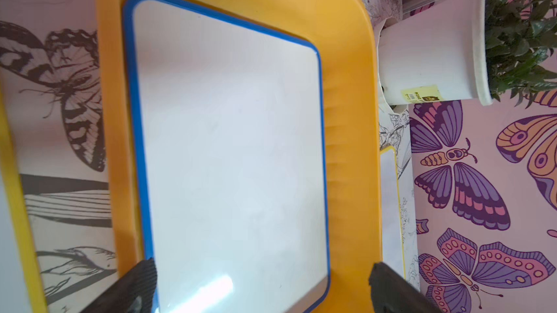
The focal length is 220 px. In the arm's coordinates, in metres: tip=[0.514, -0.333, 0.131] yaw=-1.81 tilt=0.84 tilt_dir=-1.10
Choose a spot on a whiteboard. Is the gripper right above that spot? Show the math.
Whiteboard: at (225, 79)
Going straight down, the gripper lands at: (183, 224)
Gap right in the image ≈ 0.034 m
Gap up in the image ≈ 0.111 m
Image right, in the arm's axes = (cos(yaw), sin(yaw)) = (cos(-1.81), sin(-1.81)) = (-0.237, -0.972)
Image up, in the arm's axes = (-sin(yaw), cos(yaw)) = (0.972, -0.237)
Move = gap right * image right + gap up * image up = 0.034 * (-0.237, -0.972) + 0.111 * (0.972, -0.237) = (0.100, -0.059) m
New position = tip + move = (0.514, -0.333) + (0.100, -0.059) = (0.614, -0.392) m
Distance to move = sqrt(0.100^2 + (-0.059)^2) = 0.116 m
Lined up (within 0.02 m)? 0.116 >= 0.02, so no
